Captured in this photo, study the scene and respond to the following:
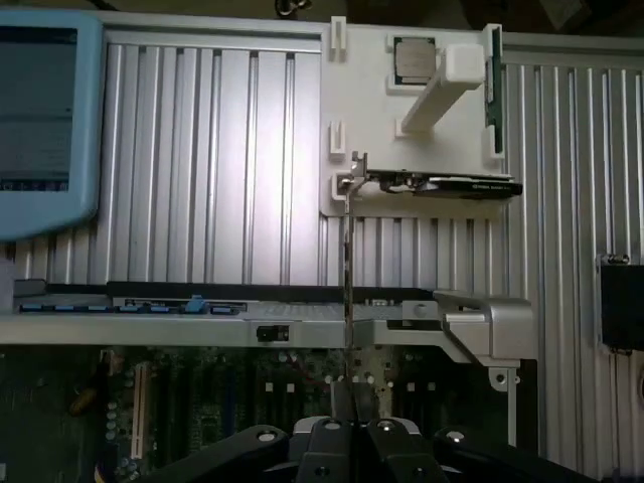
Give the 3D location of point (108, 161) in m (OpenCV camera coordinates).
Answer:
(-0.223, -0.089, 0.411)

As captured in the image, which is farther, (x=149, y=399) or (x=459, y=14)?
(x=459, y=14)

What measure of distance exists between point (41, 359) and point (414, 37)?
1.490 feet

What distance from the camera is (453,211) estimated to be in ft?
1.403

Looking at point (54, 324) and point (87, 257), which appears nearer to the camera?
point (54, 324)

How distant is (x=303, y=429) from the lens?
0.112 m

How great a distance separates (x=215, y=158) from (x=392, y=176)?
19.1cm

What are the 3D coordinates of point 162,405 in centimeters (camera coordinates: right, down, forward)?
(-15.3, 15.4, 38.0)

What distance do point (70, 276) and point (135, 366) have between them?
116 millimetres

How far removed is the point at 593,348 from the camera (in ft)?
1.412

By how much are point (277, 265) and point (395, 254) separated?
0.127 m

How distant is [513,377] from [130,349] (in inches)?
13.27

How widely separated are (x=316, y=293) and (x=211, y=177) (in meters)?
0.164

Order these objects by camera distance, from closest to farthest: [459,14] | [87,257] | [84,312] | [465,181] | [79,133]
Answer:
1. [84,312]
2. [465,181]
3. [79,133]
4. [87,257]
5. [459,14]

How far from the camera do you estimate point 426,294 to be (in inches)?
15.04

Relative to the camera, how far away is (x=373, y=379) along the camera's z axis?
0.391 m

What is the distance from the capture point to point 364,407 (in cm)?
12.8

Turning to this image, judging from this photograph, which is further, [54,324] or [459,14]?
[459,14]

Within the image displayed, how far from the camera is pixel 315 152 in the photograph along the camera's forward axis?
1.401ft

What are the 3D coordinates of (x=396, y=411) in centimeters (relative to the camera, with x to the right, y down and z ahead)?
(7.6, 16.4, 39.3)

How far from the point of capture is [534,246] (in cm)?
43.4

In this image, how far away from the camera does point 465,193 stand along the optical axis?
0.359 metres

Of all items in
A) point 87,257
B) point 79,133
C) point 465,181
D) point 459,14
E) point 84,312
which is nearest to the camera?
point 84,312
